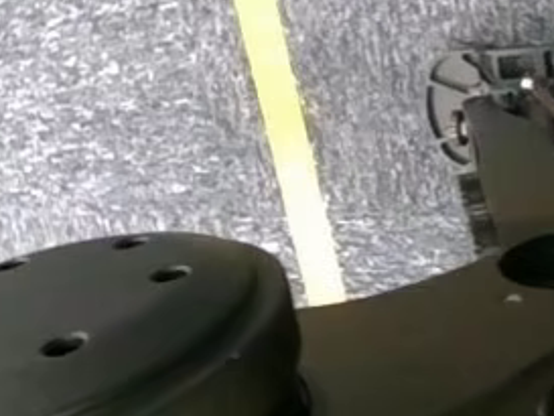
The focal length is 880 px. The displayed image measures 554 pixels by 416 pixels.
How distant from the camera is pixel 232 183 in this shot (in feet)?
2.871

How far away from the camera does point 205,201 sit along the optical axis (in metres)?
0.906

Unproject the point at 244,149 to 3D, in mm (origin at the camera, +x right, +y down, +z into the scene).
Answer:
(-28, -58, 850)

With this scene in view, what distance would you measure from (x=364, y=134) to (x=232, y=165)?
158 mm

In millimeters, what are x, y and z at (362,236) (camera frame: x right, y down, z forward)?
(80, 25, 806)

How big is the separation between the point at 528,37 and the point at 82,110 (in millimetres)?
508

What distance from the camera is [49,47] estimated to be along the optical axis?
954mm

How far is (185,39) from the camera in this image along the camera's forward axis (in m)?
0.842

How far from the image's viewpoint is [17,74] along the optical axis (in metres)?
1.001

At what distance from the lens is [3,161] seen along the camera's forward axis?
42.19 inches

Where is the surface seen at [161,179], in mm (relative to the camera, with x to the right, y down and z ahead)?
(-115, -31, 931)

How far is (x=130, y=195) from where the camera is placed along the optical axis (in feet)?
3.170

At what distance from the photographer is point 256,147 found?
0.839 m

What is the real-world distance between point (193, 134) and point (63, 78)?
0.577 feet

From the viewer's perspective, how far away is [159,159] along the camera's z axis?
3.023 feet
